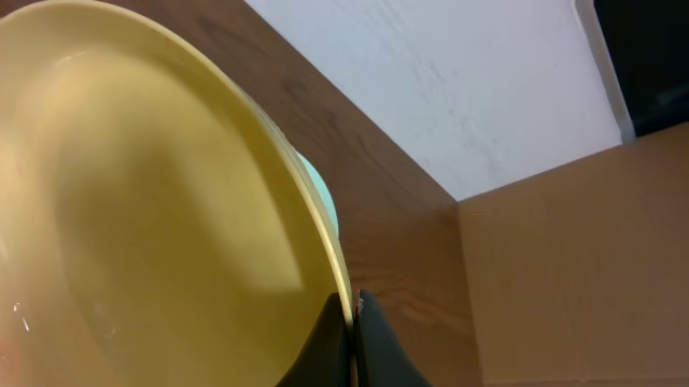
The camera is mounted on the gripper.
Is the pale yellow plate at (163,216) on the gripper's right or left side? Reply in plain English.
Relative to my fingers, the pale yellow plate at (163,216) is on my left.
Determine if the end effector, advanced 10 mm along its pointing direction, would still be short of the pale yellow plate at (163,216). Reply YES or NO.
YES.
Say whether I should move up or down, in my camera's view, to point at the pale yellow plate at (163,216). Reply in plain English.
To aim directly at the pale yellow plate at (163,216), the end effector must shift, in its own camera frame, up.
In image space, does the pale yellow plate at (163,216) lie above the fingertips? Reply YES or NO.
YES.
